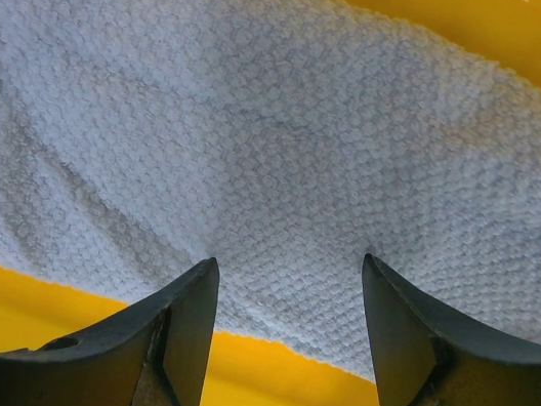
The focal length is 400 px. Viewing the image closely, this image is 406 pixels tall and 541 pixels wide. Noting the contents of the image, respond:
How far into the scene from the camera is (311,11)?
0.113m

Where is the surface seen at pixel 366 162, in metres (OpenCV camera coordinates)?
(0.031, -0.013, 0.129)

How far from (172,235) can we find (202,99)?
0.052 meters

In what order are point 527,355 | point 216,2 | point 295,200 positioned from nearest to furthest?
1. point 527,355
2. point 216,2
3. point 295,200

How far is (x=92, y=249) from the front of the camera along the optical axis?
154 mm

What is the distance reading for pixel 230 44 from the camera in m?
0.118

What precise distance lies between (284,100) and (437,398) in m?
0.089

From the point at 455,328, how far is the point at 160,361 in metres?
0.064

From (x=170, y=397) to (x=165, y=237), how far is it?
6.9cm

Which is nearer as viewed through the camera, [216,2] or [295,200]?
[216,2]

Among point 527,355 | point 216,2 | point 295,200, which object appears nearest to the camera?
point 527,355

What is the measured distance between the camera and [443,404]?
0.068 meters

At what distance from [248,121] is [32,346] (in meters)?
0.158

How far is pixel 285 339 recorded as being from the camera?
0.545 ft

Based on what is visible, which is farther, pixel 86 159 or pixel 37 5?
pixel 86 159

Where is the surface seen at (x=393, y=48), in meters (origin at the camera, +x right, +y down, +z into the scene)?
(0.035, -0.044, 0.113)

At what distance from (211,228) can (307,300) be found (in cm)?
4.7

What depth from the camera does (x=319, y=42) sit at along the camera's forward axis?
4.52 inches

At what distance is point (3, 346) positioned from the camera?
0.192m

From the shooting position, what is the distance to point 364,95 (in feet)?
0.392

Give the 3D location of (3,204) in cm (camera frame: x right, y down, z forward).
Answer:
(-9.5, 0.1, 14.7)

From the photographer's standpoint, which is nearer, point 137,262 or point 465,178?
point 465,178

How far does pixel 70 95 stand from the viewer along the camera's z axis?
0.437ft
